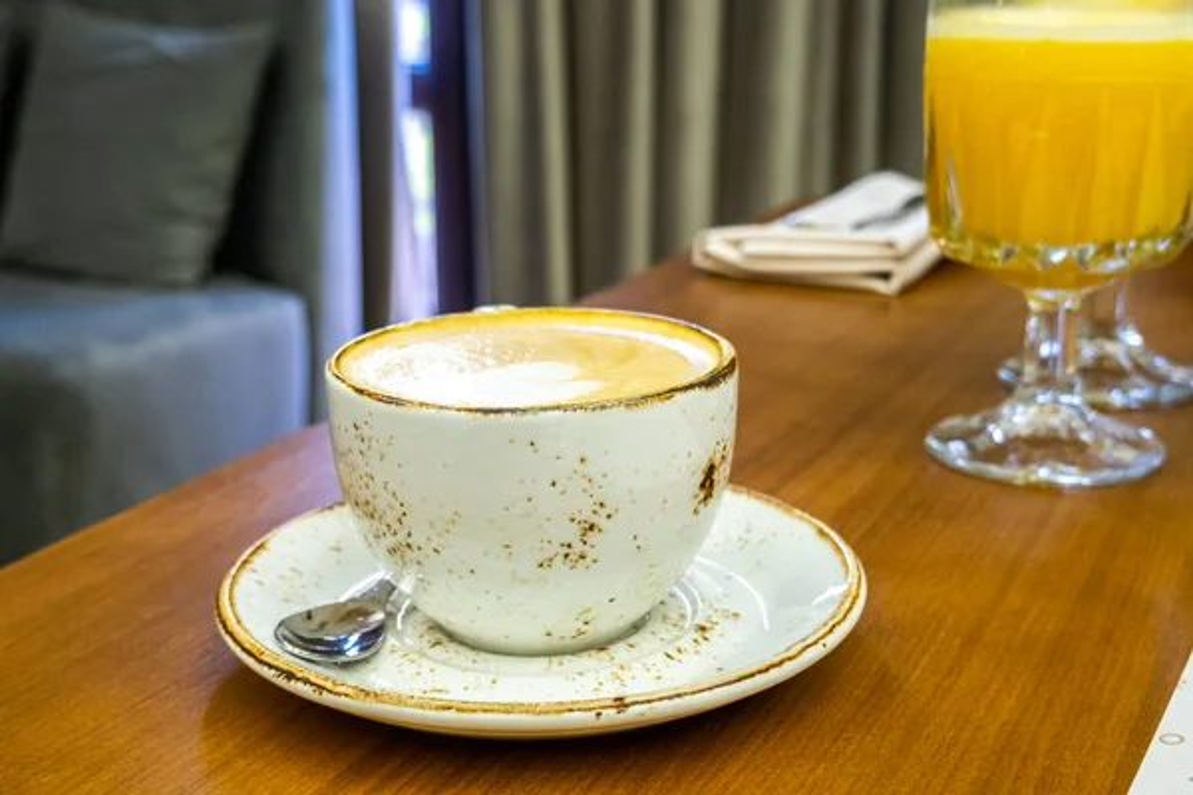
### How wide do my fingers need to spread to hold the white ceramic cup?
9 cm.

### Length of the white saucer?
15 cm.

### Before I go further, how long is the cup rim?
10 cm.

